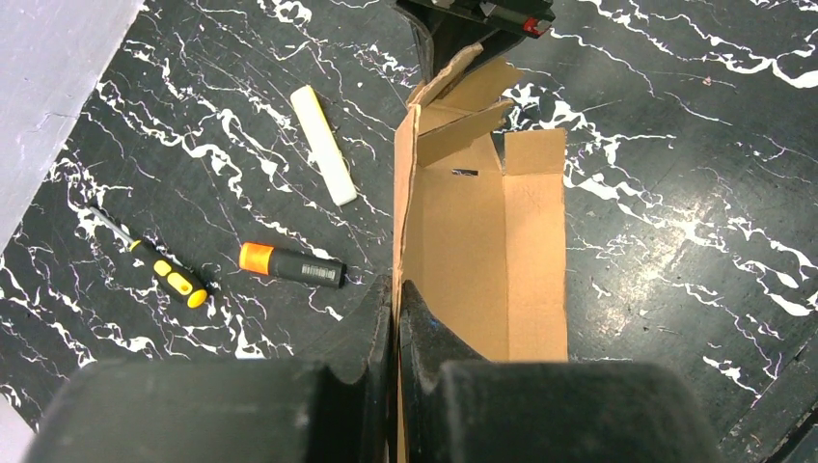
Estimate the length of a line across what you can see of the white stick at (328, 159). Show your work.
Actual size ≈ 11.8 cm
Opposite edges: (298, 90), (347, 202)
Size in the image = √((347 − 298)² + (202 − 90)²) = 122 px
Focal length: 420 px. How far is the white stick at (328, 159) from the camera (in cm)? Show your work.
Depth = focal length × actual size / size in the image = 420 × 11.8 / 122 = 40.6 cm
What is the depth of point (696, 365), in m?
0.32
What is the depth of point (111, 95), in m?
0.48
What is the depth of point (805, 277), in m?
0.30
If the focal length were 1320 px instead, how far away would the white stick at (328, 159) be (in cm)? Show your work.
Depth = focal length × actual size / size in the image = 1320 × 11.8 / 122 = 127.7 cm
